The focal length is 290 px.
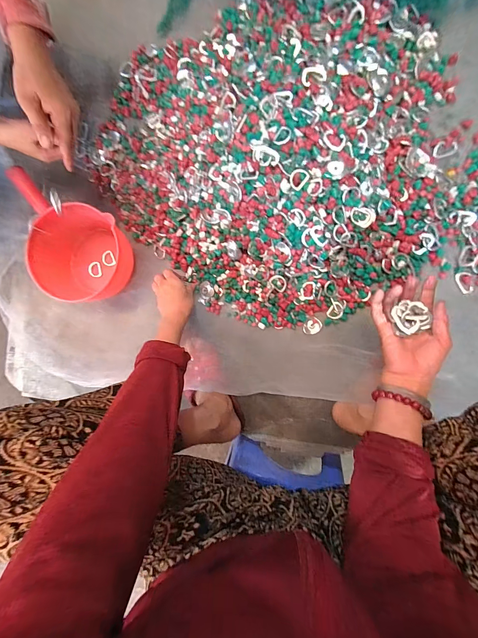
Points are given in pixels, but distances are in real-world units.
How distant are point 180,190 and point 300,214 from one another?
9.15 inches

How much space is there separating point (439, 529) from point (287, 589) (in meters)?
0.184

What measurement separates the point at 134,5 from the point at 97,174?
0.362 meters

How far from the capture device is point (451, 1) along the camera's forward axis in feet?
1.660

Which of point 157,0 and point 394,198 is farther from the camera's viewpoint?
point 157,0

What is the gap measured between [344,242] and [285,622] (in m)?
0.511

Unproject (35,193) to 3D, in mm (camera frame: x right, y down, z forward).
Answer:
(-399, -247, 568)

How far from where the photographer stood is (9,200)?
0.633 meters

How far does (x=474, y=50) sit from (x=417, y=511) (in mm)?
759

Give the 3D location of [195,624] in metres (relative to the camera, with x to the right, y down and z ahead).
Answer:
(-0.027, 0.189, 0.180)

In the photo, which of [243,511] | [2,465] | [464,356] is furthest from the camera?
[464,356]

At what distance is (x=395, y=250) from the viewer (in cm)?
53.2

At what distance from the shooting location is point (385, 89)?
0.510 metres

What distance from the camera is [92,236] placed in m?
0.640

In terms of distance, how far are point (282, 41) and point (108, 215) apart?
45.8 centimetres

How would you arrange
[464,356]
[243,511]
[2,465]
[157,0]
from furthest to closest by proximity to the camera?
[157,0]
[464,356]
[243,511]
[2,465]

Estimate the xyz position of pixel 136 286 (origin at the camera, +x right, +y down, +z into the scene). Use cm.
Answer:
(-22.5, -7.2, 63.5)

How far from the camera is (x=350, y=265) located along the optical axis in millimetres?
555

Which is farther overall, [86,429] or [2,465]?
[86,429]

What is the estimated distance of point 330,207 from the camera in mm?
518

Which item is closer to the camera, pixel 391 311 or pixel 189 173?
pixel 391 311

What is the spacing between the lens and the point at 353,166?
1.596ft

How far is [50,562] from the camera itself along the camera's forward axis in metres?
0.178
